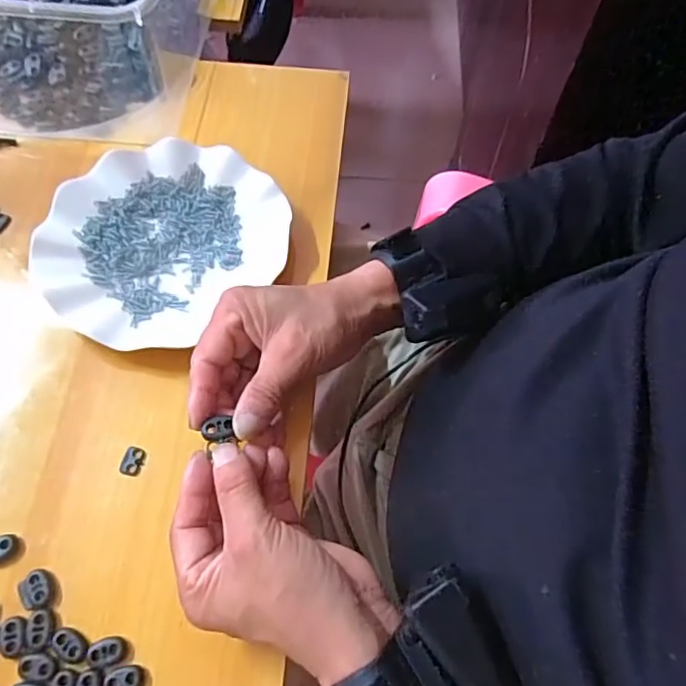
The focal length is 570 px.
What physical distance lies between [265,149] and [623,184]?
288 millimetres

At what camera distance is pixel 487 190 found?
0.414 metres

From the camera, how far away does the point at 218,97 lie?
526 millimetres

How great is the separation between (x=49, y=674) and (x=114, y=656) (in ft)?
0.117

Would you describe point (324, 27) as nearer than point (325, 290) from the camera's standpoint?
No

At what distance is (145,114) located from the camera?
497 millimetres

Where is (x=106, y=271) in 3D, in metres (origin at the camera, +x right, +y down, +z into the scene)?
(-0.179, -0.054, 0.430)

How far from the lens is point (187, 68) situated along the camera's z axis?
0.539m

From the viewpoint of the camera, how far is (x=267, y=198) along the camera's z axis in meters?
0.449

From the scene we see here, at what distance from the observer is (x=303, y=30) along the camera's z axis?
4.165 ft

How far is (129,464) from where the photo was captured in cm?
37.6

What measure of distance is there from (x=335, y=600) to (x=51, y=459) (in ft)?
0.728

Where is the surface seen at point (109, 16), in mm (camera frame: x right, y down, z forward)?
(-145, -203, 352)

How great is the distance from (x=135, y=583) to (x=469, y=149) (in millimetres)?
807

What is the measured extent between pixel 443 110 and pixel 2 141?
3.196ft

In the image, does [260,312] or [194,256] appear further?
[194,256]

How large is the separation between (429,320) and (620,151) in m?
0.185

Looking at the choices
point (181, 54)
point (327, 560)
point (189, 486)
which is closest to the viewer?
point (327, 560)

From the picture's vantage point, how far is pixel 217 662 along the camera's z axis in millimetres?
329

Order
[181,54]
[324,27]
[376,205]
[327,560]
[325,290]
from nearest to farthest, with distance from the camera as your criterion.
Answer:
[327,560] < [325,290] < [181,54] < [376,205] < [324,27]

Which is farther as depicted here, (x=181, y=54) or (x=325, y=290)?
(x=181, y=54)

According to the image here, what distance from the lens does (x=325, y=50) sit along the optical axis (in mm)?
1261

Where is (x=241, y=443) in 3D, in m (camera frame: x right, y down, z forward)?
(-0.059, 0.059, 0.332)
